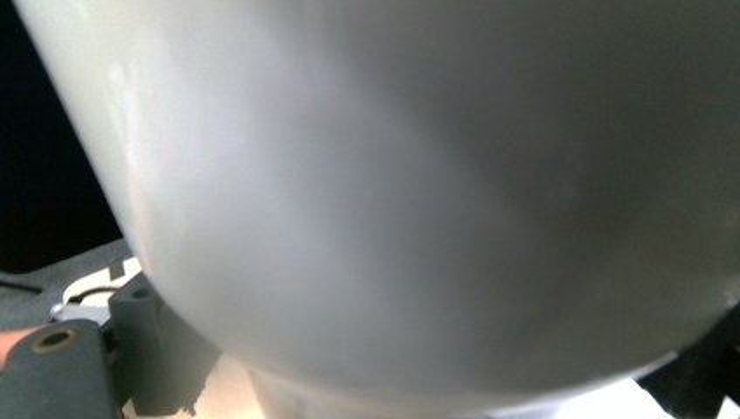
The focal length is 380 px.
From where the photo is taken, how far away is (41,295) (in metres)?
1.466

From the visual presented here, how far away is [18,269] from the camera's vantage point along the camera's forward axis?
1339 mm
